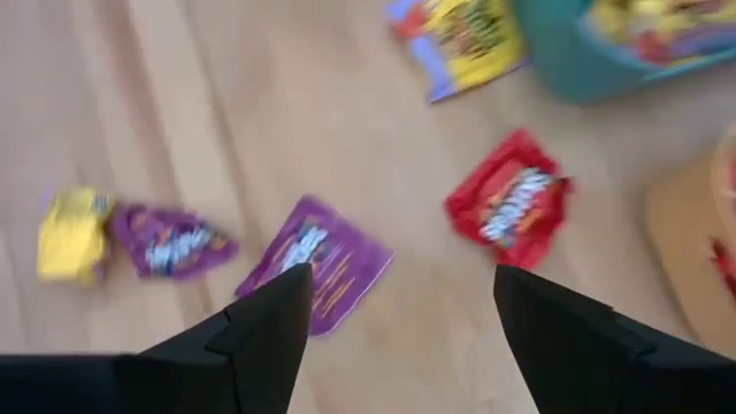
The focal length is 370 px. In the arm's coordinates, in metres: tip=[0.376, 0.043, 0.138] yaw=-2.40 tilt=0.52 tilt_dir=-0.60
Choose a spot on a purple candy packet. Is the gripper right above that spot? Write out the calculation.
Purple candy packet: at (317, 240)
Where the gripper would land: (412, 268)
Error right in the picture: about -0.062 m
Error up in the picture: about 0.019 m
Picture right, in the arm's axes = (cos(yaw), sin(yaw)) = (cos(-2.40), sin(-2.40)) = (-0.737, -0.675)
Picture up, in the arm's axes = (-sin(yaw), cos(yaw)) = (0.675, -0.737)
Move = error right * picture right + error up * picture up = -0.062 * (-0.737, -0.675) + 0.019 * (0.675, -0.737) = (0.059, 0.028) m
Goal = tip + move = (0.376, 0.043) + (0.059, 0.028) = (0.435, 0.071) m
Length of the move = sqrt(0.059^2 + 0.028^2) = 0.065 m
Lined up (within 0.02 m)? 0.065 >= 0.02, so no
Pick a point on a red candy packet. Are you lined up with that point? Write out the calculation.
Red candy packet: at (504, 206)
Where the gripper would land: (412, 268)
Error right in the picture: about 0.058 m
Error up in the picture: about 0.039 m
Picture right, in the arm's axes = (cos(yaw), sin(yaw)) = (cos(-2.40), sin(-2.40)) = (-0.737, -0.675)
Picture up, in the arm's axes = (-sin(yaw), cos(yaw)) = (0.675, -0.737)
Move = error right * picture right + error up * picture up = 0.058 * (-0.737, -0.675) + 0.039 * (0.675, -0.737) = (-0.016, -0.068) m
Goal = tip + move = (0.376, 0.043) + (-0.016, -0.068) = (0.360, -0.025) m
Length of the move = sqrt((-0.016)^2 + (-0.068)^2) = 0.070 m
Lined up (within 0.02 m)? 0.070 >= 0.02, so no
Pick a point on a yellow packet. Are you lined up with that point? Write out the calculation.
Yellow packet: at (73, 242)
Where the gripper would land: (412, 268)
Error right in the picture: about -0.218 m
Error up in the picture: about 0.017 m
Picture right, in the arm's axes = (cos(yaw), sin(yaw)) = (cos(-2.40), sin(-2.40)) = (-0.737, -0.675)
Picture up, in the arm's axes = (-sin(yaw), cos(yaw)) = (0.675, -0.737)
Move = error right * picture right + error up * picture up = -0.218 * (-0.737, -0.675) + 0.017 * (0.675, -0.737) = (0.172, 0.135) m
Goal = tip + move = (0.376, 0.043) + (0.172, 0.135) = (0.548, 0.178) m
Length of the move = sqrt(0.172^2 + 0.135^2) = 0.219 m
Lined up (within 0.02 m)? 0.219 >= 0.02, so no
